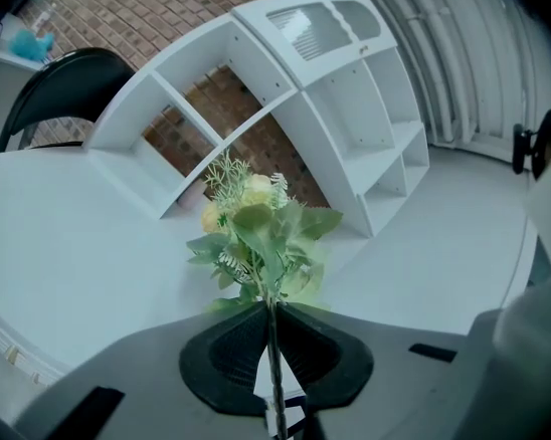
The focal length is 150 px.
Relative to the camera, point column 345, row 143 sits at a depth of 70.0 cm.
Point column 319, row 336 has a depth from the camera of 5.9 cm.
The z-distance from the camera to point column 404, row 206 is 64.3 cm.
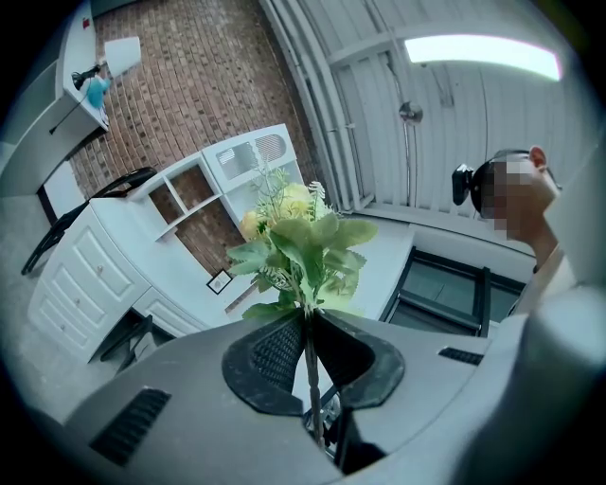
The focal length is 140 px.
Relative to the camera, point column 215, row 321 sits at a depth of 87.9 cm.
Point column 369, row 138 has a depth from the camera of 136.0 cm.
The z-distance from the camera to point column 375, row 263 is 124.2 cm.
